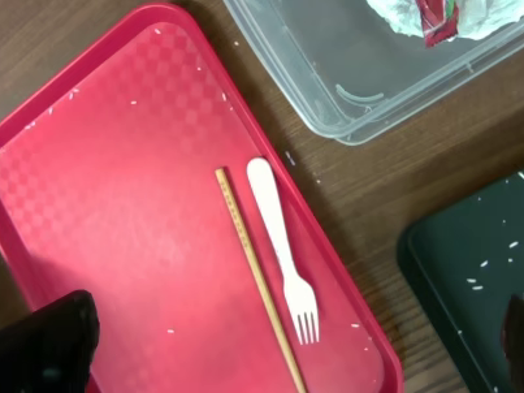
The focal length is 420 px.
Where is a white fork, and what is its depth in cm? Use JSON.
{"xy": [301, 302], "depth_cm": 35.7}
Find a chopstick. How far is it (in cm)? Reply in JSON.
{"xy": [220, 171], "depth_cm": 37.3}
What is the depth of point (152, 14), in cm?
37.9
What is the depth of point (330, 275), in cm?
35.5
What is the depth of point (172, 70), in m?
0.385
